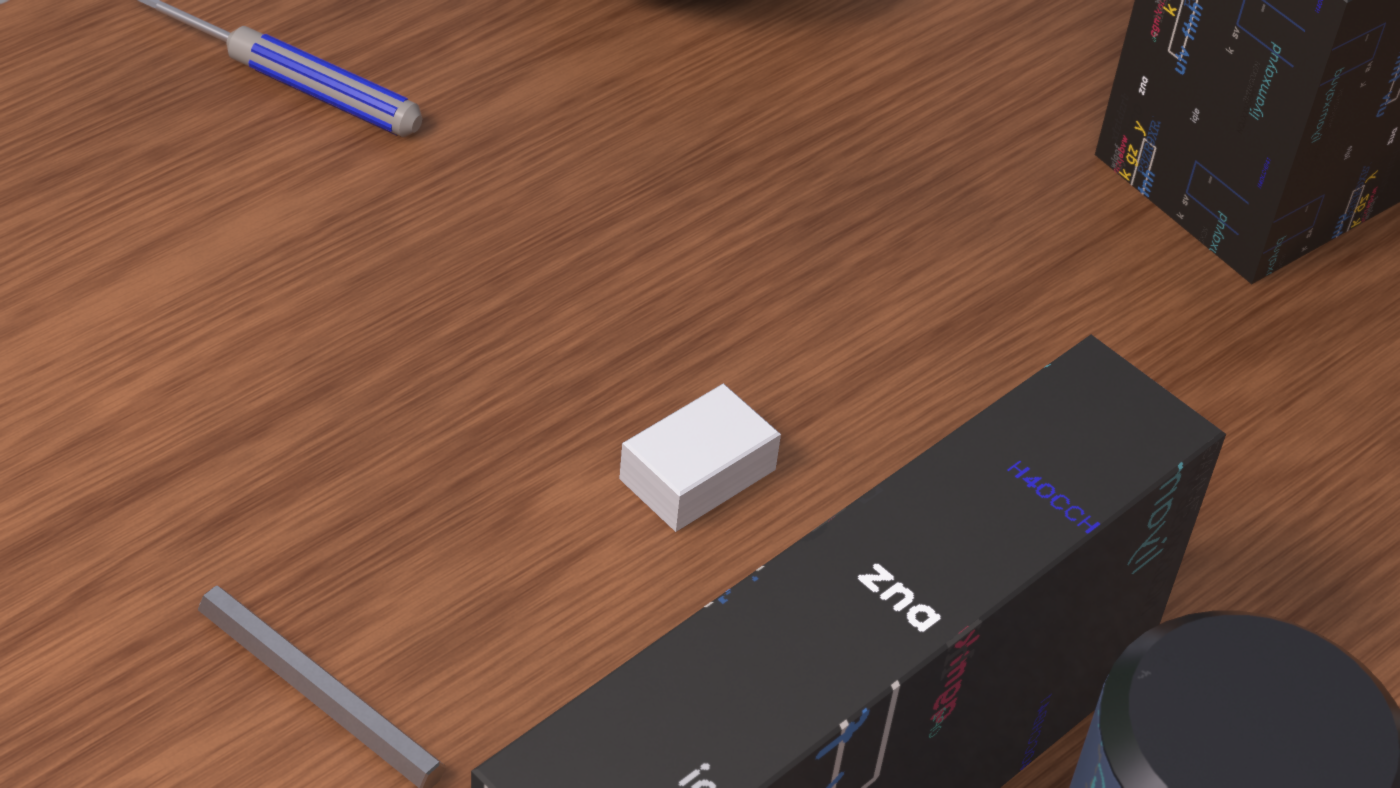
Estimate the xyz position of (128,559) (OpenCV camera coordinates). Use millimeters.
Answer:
(-135, 39, 581)

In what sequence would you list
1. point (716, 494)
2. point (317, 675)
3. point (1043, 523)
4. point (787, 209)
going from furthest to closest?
1. point (787, 209)
2. point (716, 494)
3. point (317, 675)
4. point (1043, 523)

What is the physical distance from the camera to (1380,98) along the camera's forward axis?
2.131ft

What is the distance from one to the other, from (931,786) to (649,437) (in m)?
0.124

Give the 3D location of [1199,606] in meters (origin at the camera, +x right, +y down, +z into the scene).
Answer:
(0.121, 0.051, 0.597)

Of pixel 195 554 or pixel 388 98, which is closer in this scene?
pixel 195 554

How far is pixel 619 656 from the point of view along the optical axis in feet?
1.880

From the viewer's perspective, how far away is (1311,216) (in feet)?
2.198

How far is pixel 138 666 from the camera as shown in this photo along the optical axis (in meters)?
0.561

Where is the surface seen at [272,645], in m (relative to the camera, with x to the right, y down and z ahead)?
(-0.097, 0.057, 0.559)

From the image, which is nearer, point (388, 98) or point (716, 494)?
point (716, 494)

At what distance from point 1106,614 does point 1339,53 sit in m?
0.172

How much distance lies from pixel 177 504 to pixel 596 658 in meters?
0.110

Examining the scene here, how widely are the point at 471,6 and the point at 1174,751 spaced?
0.398 meters

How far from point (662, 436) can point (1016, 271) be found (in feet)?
0.415

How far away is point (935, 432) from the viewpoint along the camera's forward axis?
2.063 feet

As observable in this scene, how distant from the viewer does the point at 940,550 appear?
0.491m

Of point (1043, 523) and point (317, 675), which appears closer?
point (1043, 523)

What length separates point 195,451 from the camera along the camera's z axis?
0.605 m

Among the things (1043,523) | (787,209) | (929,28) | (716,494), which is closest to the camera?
(1043,523)

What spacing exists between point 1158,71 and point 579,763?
0.305 metres

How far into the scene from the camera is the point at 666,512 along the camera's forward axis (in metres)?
0.598

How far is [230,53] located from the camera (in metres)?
0.700
